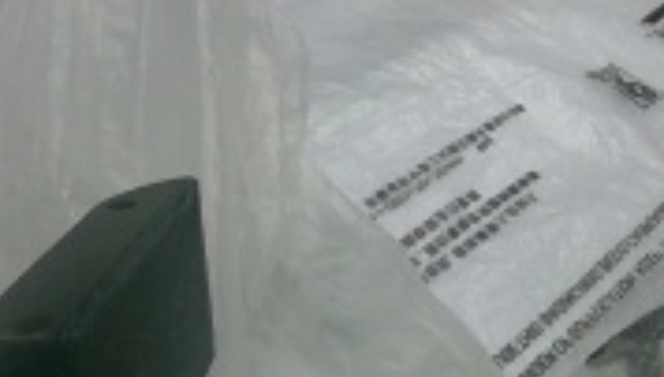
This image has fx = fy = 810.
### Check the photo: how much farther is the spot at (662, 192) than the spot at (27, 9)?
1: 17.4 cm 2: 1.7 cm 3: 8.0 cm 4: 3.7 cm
3

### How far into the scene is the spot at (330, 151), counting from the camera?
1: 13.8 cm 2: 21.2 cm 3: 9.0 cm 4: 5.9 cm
2

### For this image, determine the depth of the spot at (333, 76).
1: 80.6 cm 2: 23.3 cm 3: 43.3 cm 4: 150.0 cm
2

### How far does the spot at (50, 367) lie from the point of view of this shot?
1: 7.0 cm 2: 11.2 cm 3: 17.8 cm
1

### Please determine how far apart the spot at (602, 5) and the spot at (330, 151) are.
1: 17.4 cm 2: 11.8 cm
2

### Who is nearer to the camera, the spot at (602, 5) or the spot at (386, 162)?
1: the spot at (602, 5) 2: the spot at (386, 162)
2

